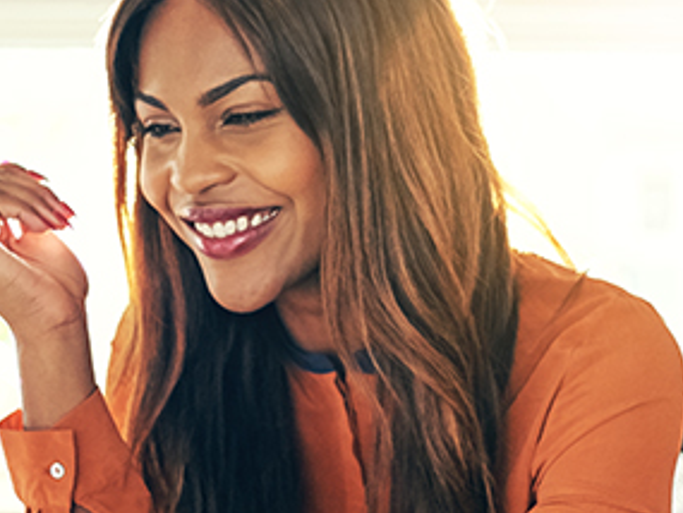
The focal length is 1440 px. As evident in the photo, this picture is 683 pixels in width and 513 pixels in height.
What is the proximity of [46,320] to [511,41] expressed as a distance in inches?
58.5

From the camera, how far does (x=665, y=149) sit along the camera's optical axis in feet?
8.03

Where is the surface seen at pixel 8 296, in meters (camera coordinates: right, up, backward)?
(-0.26, -0.03, -1.11)

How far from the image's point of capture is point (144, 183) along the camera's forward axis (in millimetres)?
1150

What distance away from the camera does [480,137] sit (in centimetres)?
113

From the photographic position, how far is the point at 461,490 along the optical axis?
3.33 ft

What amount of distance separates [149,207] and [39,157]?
49.4 inches

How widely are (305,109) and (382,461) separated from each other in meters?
0.26

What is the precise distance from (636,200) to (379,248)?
143 cm

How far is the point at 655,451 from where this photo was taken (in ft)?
3.14

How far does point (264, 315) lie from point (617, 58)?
4.61 ft

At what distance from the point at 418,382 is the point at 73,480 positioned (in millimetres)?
261

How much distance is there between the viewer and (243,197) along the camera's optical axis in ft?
3.58

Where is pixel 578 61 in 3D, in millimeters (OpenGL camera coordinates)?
(390, 322, -2440)

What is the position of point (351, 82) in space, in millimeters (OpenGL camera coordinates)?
(6, 126, -1060)

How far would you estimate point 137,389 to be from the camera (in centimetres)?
120

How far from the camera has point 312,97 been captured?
1.06 metres

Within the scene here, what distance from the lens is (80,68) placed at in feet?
7.88
